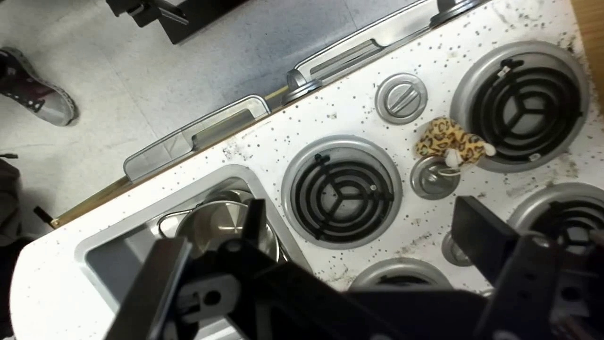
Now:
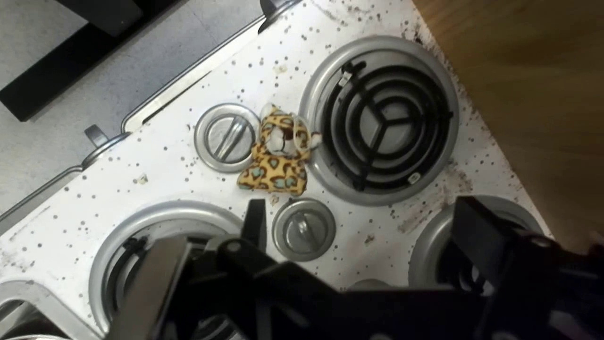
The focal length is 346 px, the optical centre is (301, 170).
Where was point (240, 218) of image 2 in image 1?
[390, 158]
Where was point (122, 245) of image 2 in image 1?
[313, 158]
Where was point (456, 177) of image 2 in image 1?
[566, 164]
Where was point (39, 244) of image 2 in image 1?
[258, 145]
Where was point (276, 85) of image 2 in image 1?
[445, 66]
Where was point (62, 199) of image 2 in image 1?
[279, 118]
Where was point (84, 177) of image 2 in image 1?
[296, 106]
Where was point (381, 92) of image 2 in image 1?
[528, 86]
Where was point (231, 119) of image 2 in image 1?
[408, 85]
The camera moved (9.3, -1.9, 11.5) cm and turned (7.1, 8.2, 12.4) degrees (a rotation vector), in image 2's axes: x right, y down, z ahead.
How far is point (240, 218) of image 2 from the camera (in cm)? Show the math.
In image 1: (390, 158)
Lens distortion: small
Corrected for the turn = (390, 158) rotated by (-7.1, -8.2, -12.4) degrees = (339, 187)
Disparity in x = 339 - 240 = 99 px
Pixels from centre = 339 - 301 = 38 px
Depth = (focal length · move right - pixels from centre · move ahead) / disparity = (346 · 9.3 - 38 · 11.5) / 99 = (3217.8 - 437) / 99 = 2780.8 / 99 = 28.1 cm
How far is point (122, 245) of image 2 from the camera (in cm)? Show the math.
In image 1: (313, 158)
Lens distortion: small
Corrected for the turn = (313, 158) rotated by (-7.1, -8.2, -12.4) degrees = (265, 204)
Disparity in x = 265 - 122 = 143 px
Pixels from centre = 265 - 301 = -36 px
Depth = (focal length · move right - pixels from centre · move ahead) / disparity = (346 · 9.3 - (-36) · 11.5) / 143 = (3217.8 - (-414)) / 143 = 3631.8 / 143 = 25.4 cm
